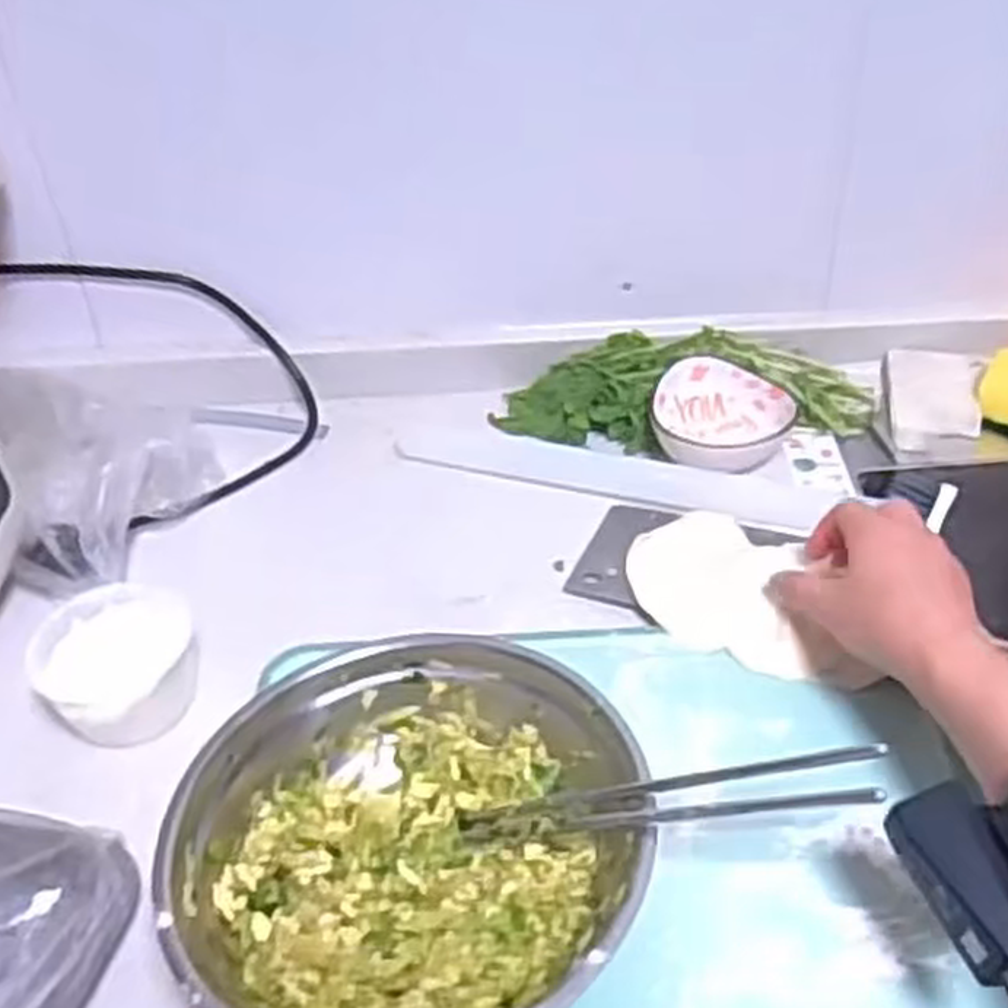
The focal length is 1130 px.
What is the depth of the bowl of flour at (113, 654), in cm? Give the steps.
Endpoints: (26, 663), (198, 663)
Real size ≈ 8.9 cm
Size in pixels = 198 − 26 = 172 px
Depth = focal length × real size ÷ size in pixels = 1130 × 8.9 ÷ 172 = 58.5 cm
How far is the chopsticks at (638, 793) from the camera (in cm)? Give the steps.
Endpoints: (468, 836), (875, 787)
Real size ≈ 17.5 cm
Size in pixels = √((875 − 468)² + (836 − 787)²) = 410 px
Depth = focal length × real size ÷ size in pixels = 1130 × 17.5 ÷ 410 = 48.2 cm
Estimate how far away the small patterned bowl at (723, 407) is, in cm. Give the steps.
Endpoints: (649, 414), (797, 414)
Real size ≈ 9.8 cm
Size in pixels = 797 − 649 = 148 px
Depth = focal length × real size ÷ size in pixels = 1130 × 9.8 ÷ 148 = 74.8 cm
